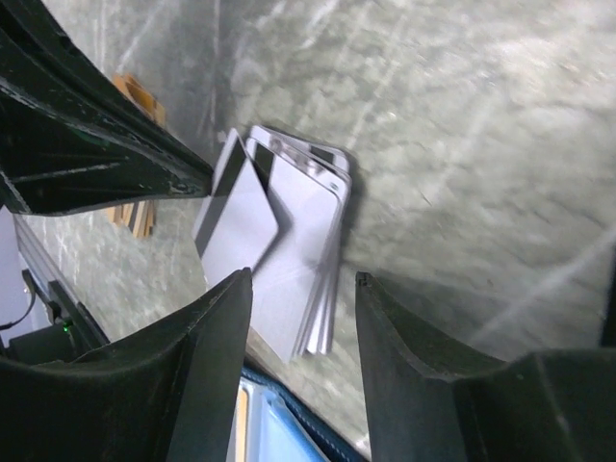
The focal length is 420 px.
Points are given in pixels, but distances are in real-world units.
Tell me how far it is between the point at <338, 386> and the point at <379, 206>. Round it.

0.08 m

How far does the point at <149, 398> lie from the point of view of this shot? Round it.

0.06 m

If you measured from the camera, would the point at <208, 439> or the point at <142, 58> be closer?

the point at <208, 439>

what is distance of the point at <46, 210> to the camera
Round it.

0.19 m

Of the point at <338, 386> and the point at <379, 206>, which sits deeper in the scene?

the point at <338, 386>

